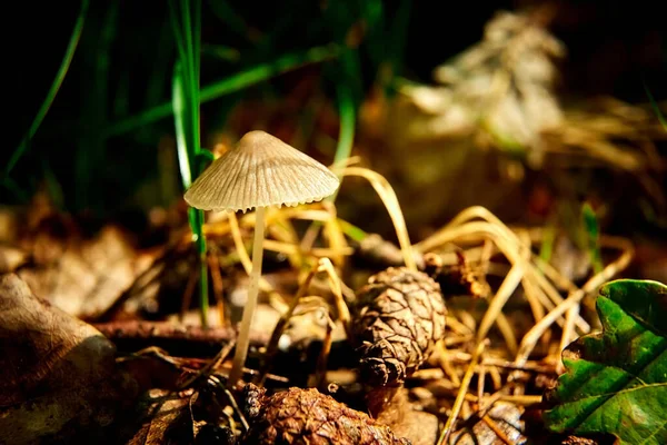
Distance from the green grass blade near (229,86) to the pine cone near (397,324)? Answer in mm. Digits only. 108
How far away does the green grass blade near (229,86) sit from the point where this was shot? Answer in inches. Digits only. 9.4
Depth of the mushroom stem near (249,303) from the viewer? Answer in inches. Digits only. 6.5
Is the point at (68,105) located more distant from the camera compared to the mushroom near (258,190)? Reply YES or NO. YES
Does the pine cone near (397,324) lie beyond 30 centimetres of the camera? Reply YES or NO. NO
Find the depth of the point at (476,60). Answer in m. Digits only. 0.281
